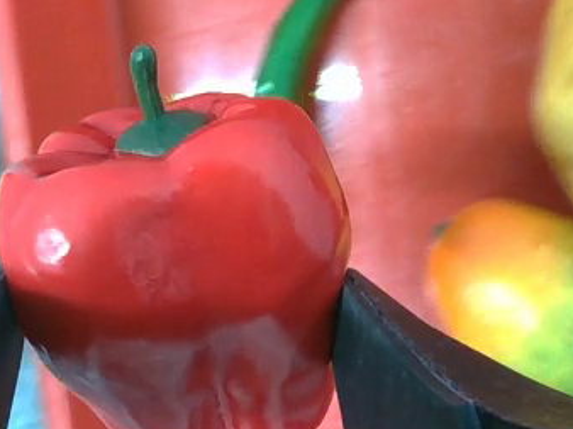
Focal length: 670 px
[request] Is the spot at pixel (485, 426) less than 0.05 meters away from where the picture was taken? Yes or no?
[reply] no
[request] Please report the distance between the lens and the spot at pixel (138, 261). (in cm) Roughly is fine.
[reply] 12 centimeters
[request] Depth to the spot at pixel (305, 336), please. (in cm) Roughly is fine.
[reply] 13 centimeters
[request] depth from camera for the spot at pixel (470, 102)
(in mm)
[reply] 290 millimeters
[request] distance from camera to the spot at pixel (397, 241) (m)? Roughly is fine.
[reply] 0.31 meters
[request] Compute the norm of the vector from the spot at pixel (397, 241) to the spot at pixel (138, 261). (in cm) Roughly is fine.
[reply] 20 centimeters
